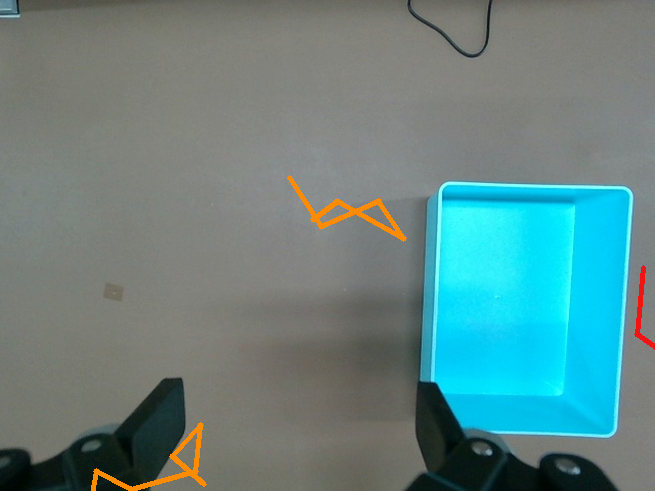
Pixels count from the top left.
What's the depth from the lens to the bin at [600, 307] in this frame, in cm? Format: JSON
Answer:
{"estimate_cm": 52.5}
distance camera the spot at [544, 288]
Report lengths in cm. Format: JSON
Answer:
{"estimate_cm": 59.0}
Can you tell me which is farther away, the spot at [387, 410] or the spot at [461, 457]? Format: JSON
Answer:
{"estimate": "spot at [387, 410]"}
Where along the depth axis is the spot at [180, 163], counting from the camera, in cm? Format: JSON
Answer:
{"estimate_cm": 59.3}
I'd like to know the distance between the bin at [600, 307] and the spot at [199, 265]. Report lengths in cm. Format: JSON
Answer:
{"estimate_cm": 56.7}
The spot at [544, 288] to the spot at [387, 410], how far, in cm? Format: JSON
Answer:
{"estimate_cm": 30.1}
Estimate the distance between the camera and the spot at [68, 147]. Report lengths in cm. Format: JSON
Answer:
{"estimate_cm": 59.5}
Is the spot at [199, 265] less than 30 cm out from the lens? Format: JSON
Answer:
{"estimate": false}
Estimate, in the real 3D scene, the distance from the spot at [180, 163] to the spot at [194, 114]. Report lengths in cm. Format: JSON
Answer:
{"estimate_cm": 7.6}
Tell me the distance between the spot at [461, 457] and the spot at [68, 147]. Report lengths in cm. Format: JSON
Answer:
{"estimate_cm": 68.6}
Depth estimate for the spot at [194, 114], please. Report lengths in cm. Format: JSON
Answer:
{"estimate_cm": 58.9}
